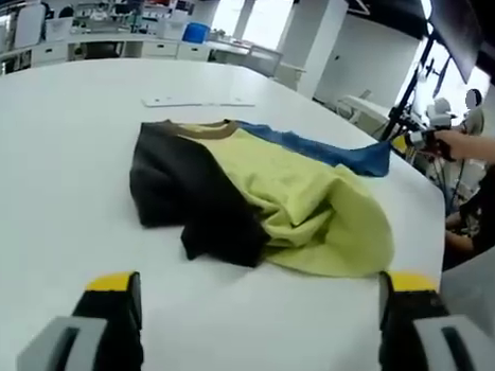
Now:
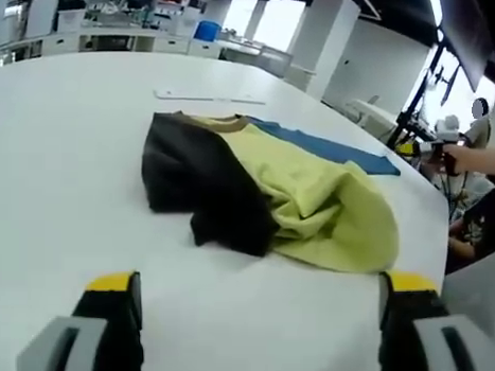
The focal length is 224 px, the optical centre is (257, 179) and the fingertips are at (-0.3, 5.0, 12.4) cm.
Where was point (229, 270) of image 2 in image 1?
[223, 282]
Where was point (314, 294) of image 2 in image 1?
[309, 301]
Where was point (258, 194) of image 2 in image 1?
[246, 207]
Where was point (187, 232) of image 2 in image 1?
[178, 247]
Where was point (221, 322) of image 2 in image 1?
[216, 334]
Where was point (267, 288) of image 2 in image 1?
[262, 298]
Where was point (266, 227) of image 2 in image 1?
[257, 238]
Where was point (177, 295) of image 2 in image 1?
[172, 308]
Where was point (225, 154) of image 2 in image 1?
[211, 166]
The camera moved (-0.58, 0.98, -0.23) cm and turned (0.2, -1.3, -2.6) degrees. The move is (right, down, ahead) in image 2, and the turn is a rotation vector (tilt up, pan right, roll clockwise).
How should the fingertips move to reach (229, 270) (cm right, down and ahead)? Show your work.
Same point in image 1: (223, 282)
Lens distortion: too large to triangulate
Estimated depth ≈ 17.1 cm
Right of the camera ≈ -2.3 cm
Down from the camera ≈ 7.4 cm
From the fingertips = (right, down, depth) − fingertips = (-2.3, 7.4, 17.1) − (-0.3, 5.0, 12.4) = (-2.0, 2.4, 4.7) cm
Would the fingertips close on that exact spot? no
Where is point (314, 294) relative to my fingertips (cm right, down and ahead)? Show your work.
Same point in image 1: (309, 301)
Lens distortion: too large to triangulate
Estimated depth ≈ 17.6 cm
Right of the camera ≈ 5.1 cm
Down from the camera ≈ 10.2 cm
From the fingertips = (right, down, depth) − fingertips = (5.1, 10.2, 17.6) − (-0.3, 5.0, 12.4) = (5.4, 5.2, 5.2) cm
Would the fingertips close on that exact spot? no
